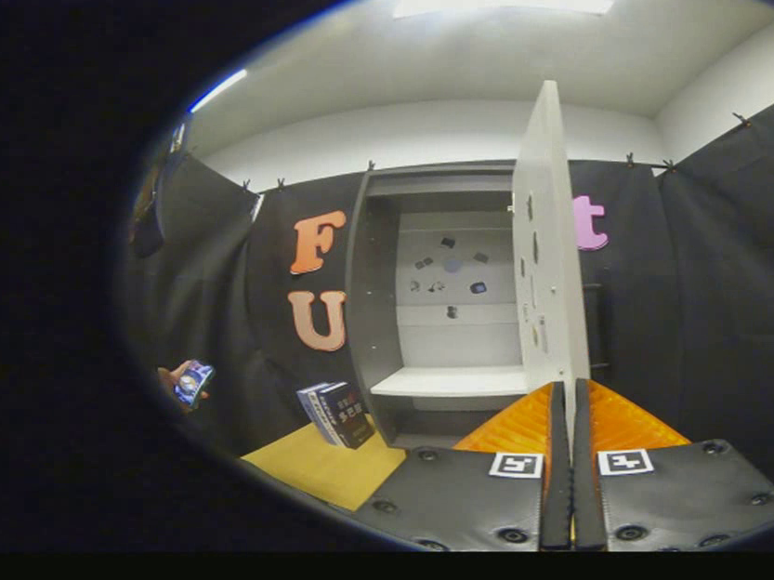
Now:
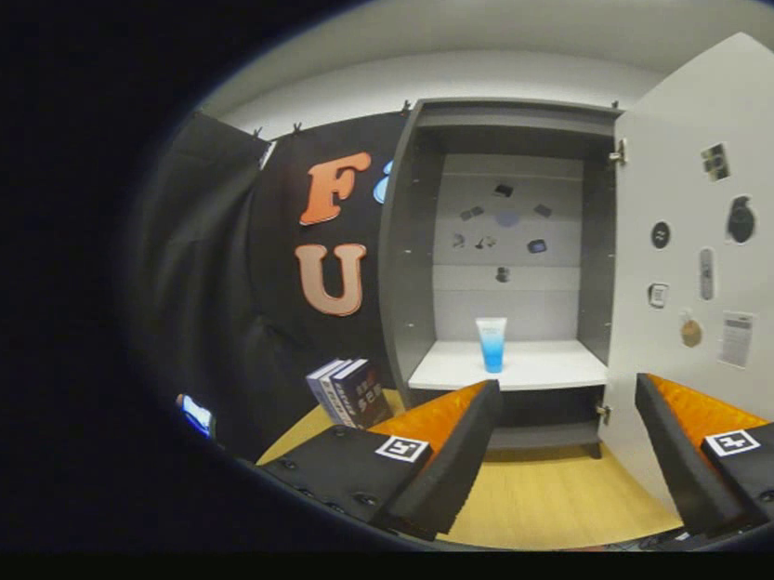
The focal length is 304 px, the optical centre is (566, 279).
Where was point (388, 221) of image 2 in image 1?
[350, 266]
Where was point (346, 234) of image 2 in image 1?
[329, 282]
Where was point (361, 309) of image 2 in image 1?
[344, 345]
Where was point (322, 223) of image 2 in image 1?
[309, 273]
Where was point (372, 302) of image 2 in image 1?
[351, 339]
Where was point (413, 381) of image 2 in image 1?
[370, 389]
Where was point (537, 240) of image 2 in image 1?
[478, 282]
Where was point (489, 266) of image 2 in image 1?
[440, 305]
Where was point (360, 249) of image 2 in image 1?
[341, 295]
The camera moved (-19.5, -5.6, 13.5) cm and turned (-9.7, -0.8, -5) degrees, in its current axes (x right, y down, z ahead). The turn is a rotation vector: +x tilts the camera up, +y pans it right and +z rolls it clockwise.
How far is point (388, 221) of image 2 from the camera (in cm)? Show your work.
In image 1: (350, 266)
Lens distortion: too large to triangulate
Depth by eye ≈ 41.3 cm
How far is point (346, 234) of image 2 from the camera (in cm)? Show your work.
In image 1: (329, 282)
Lens distortion: too large to triangulate
Depth by eye ≈ 79.6 cm
